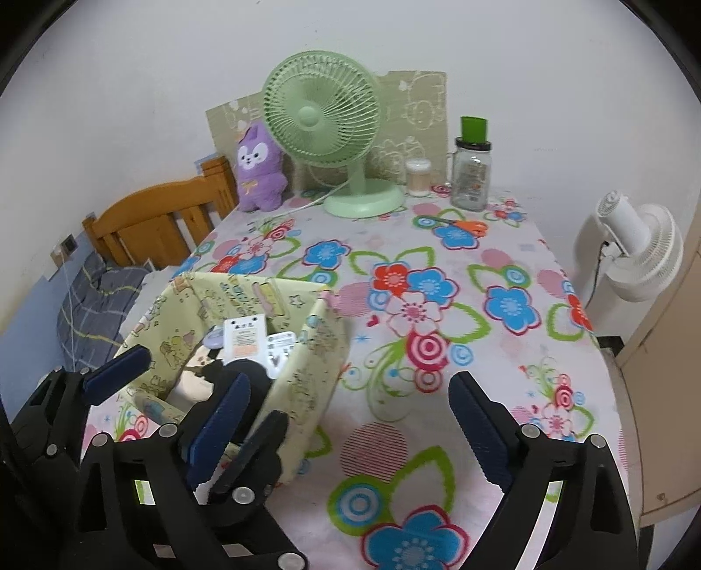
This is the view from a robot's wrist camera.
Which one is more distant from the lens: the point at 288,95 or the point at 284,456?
point at 288,95

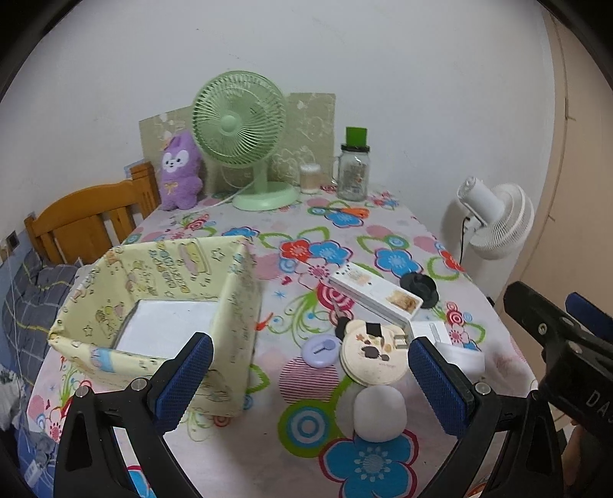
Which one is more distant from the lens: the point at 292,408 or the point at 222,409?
point at 292,408

